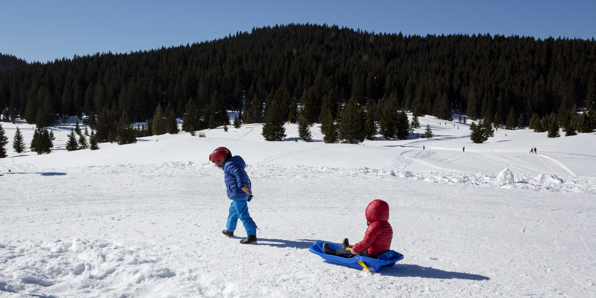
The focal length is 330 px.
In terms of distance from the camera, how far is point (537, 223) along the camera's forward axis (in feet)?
22.4

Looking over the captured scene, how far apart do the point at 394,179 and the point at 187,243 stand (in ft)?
30.3

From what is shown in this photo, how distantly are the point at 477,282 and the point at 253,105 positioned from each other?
6815 cm

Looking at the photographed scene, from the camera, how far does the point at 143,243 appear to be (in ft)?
16.8

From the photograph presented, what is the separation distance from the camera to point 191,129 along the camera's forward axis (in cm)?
5322

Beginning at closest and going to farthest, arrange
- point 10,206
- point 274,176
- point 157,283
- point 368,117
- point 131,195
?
point 157,283 < point 10,206 < point 131,195 < point 274,176 < point 368,117

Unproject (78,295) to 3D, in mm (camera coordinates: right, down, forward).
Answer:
(-2198, 1472, 3350)

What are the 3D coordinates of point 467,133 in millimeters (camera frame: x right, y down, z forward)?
(30478, -2763, 60156)

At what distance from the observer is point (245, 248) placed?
5.06m

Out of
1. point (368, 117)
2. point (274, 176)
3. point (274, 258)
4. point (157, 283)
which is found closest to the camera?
point (157, 283)

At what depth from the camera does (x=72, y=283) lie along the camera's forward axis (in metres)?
3.65

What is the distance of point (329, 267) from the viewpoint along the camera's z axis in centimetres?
428

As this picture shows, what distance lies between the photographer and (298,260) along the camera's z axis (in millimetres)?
4547

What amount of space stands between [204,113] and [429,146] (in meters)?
49.0

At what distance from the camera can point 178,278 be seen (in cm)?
383

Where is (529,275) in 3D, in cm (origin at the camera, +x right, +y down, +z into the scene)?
(286, 157, 413)

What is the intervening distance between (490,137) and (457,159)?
37240 mm

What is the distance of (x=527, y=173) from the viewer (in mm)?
18656

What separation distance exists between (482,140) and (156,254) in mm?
50566

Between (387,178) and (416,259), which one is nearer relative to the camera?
(416,259)

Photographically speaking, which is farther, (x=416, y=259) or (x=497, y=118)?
(x=497, y=118)

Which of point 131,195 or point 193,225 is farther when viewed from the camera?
point 131,195

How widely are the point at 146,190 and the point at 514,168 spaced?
2089 centimetres
